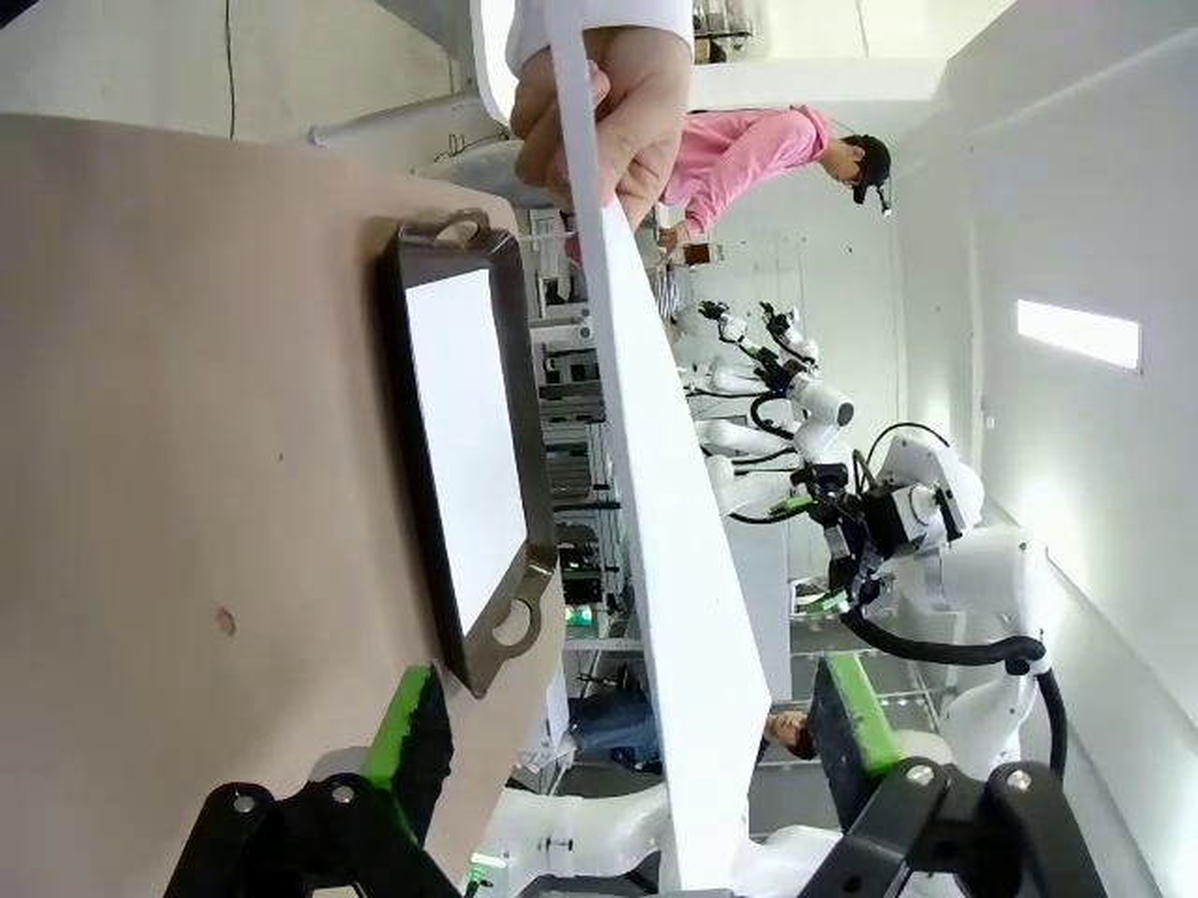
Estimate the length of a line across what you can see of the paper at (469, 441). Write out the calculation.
True size ≈ 29.9 cm
Opposite edges: (445, 279), (492, 593)
Size in pixels = sqrt((492 - 445)^2 + (593 - 279)^2) = 317 px
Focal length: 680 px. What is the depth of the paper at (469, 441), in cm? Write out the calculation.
Depth = focal length * true size / size in pixels = 680 * 29.9 / 317 = 64.1 cm
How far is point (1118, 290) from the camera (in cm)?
204.0
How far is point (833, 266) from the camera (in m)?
5.090
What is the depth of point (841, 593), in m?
0.605
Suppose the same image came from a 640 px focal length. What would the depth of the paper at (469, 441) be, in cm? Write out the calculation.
Depth = focal length * true size / size in pixels = 640 * 29.9 / 317 = 60.4 cm
